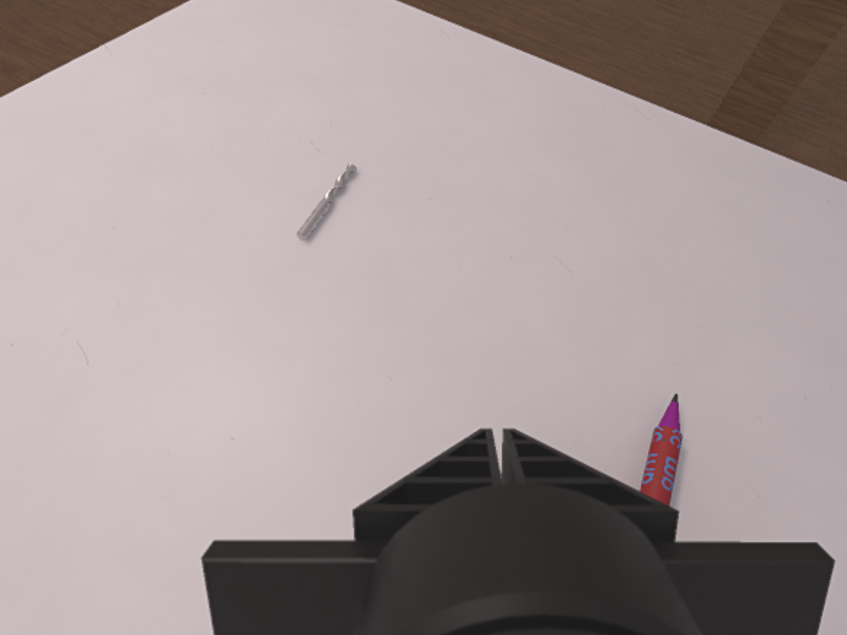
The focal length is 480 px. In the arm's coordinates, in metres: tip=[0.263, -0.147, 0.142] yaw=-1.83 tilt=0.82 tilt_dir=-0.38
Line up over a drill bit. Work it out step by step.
Drill bit: at (324, 205)
Where the gripper would land, going straight down: (460, 512)
Gap right in the picture ≈ -0.093 m
Gap up in the picture ≈ 0.191 m
Picture right, in the arm's axes = (cos(yaw), sin(yaw)) = (cos(-1.83), sin(-1.83)) = (-0.256, -0.967)
Picture up, in the arm's axes = (-sin(yaw), cos(yaw)) = (0.967, -0.256)
Move = gap right × picture right + gap up × picture up = -0.093 × (-0.256, -0.967) + 0.191 × (0.967, -0.256) = (0.209, 0.041) m
Goal = tip + move = (0.263, -0.147) + (0.209, 0.041) = (0.472, -0.106) m
Distance to move = √(0.209² + 0.041²) = 0.213 m
Already lined up (within 0.02 m)? 0.213 ≥ 0.02, so no
